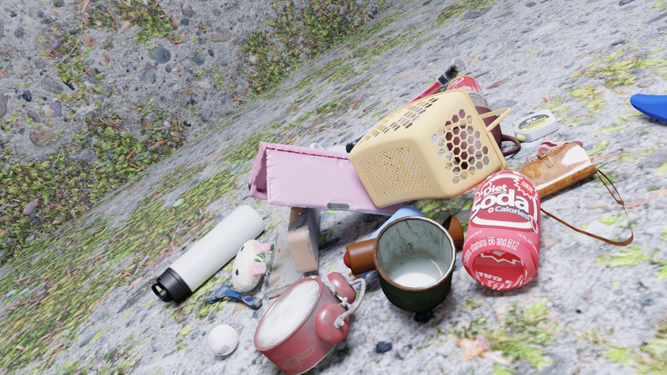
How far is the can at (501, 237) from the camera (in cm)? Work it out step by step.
Edge pixels: (503, 170), (499, 290)
Actual size ≈ 13.4 cm
Apparent size = √((503 − 499)² + (290 − 170)²) = 120 px
Focal length ≈ 480 px
Depth = focal length × actual size ÷ apparent size = 480 × 13.4 ÷ 120 = 53.6 cm
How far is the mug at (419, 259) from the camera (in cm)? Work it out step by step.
Edge pixels: (415, 216), (415, 313)
Actual size ≈ 10.7 cm
Apparent size = 313 − 216 = 97 px
Depth = focal length × actual size ÷ apparent size = 480 × 10.7 ÷ 97 = 52.9 cm
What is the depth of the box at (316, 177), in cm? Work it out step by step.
Edge pixels: (248, 185), (402, 204)
Actual size ≈ 23.2 cm
Apparent size = √((402 − 248)² + (204 − 185)²) = 155 px
Depth = focal length × actual size ÷ apparent size = 480 × 23.2 ÷ 155 = 71.8 cm
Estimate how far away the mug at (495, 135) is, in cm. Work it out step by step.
Edge pixels: (447, 133), (509, 113)
Actual size ≈ 10.1 cm
Apparent size = √((509 − 447)² + (133 − 113)²) = 65 px
Depth = focal length × actual size ÷ apparent size = 480 × 10.1 ÷ 65 = 74.6 cm
